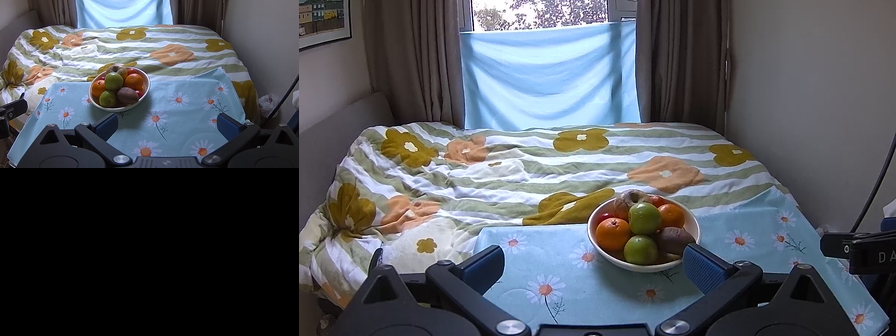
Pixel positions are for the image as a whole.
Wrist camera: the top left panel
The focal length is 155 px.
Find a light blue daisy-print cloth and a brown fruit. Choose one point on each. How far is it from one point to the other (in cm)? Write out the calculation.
Light blue daisy-print cloth: pixel (181, 108), depth ≈ 44.1 cm
Brown fruit: pixel (127, 95), depth ≈ 40.1 cm
Offset across the image ≈ 15.2 cm
Depth offset = 44.1 - 40.1 = 4.0 cm
Distance = √(offset across the image² + depth offset²) = √(15.2² + 4.0²) = 15.7 cm
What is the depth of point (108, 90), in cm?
42.1
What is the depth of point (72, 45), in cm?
118.1
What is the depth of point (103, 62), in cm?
97.0
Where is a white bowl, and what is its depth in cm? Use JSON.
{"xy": [146, 83], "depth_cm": 48.9}
